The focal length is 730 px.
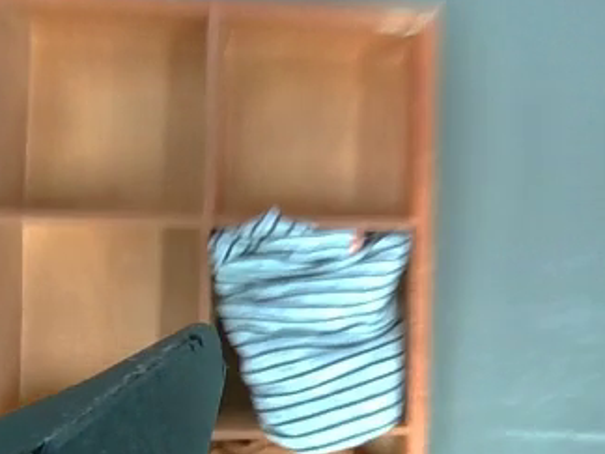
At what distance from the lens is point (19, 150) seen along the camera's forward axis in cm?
33.1

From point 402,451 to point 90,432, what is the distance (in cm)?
21.6

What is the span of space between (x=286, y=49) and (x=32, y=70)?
0.353ft

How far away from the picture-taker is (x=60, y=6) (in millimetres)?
303

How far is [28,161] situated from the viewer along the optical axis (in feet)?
1.102

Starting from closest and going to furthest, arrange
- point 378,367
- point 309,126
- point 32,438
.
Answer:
point 32,438 → point 378,367 → point 309,126

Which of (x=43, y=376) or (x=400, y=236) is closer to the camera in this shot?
(x=400, y=236)

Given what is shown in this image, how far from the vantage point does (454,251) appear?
340mm

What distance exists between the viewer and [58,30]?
333 mm

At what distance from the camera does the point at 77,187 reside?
1.107ft

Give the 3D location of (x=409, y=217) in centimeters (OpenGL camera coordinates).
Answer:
(4.5, 0.4, -30.0)

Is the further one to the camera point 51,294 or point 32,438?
point 51,294

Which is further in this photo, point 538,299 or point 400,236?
point 538,299

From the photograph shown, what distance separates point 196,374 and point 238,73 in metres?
0.218

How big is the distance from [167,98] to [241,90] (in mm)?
32

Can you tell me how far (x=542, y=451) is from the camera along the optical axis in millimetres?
341

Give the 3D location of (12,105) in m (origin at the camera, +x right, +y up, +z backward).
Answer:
(-0.117, 0.049, -0.323)

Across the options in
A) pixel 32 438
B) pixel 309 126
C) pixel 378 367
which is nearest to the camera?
pixel 32 438

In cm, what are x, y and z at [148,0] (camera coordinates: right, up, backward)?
(-5.7, 8.6, -29.2)

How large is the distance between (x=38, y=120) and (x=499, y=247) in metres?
0.213

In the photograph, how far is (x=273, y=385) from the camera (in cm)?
28.4

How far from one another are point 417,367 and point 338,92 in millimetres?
129

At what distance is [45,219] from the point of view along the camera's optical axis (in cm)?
30.6
